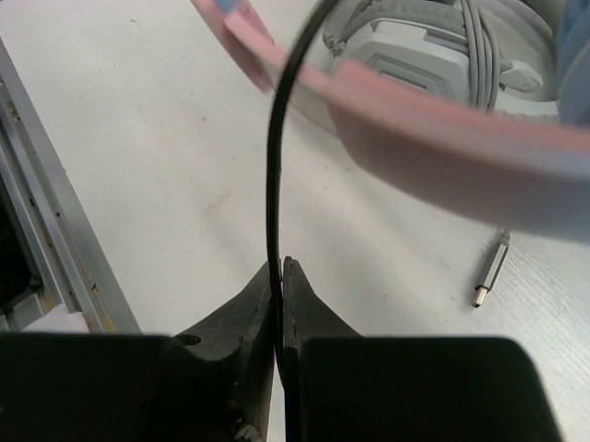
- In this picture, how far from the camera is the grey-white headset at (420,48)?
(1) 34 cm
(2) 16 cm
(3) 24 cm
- (3)
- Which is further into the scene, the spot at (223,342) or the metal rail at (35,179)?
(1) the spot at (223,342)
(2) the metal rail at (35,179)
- (2)
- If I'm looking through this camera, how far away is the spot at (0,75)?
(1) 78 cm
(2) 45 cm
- (2)
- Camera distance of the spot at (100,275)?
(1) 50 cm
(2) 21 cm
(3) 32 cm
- (3)
